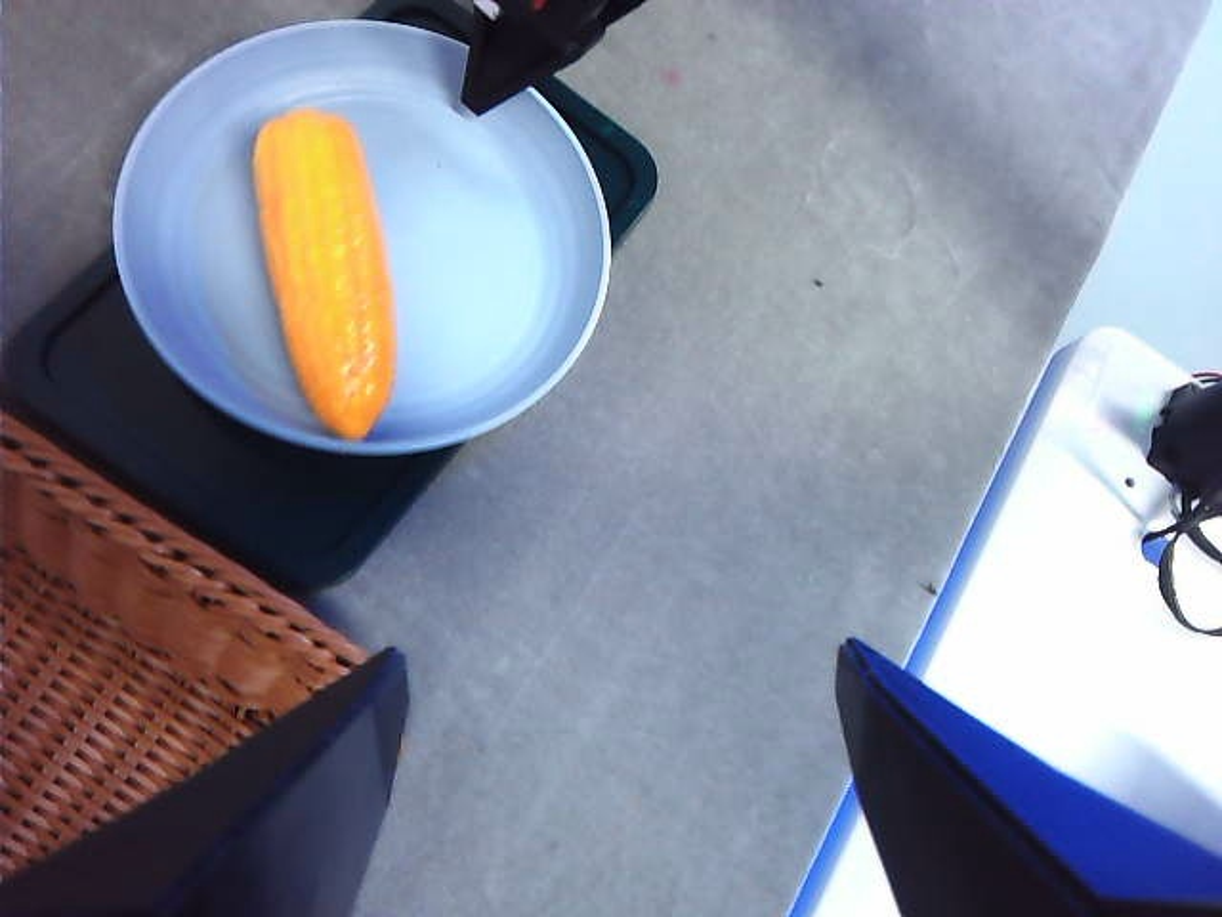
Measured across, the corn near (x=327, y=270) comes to 5cm.
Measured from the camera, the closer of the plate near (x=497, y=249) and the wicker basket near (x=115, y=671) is the wicker basket.
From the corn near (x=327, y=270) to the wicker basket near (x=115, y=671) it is 17cm.
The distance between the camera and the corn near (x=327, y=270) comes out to 35cm.
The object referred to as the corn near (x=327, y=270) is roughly 15cm long.
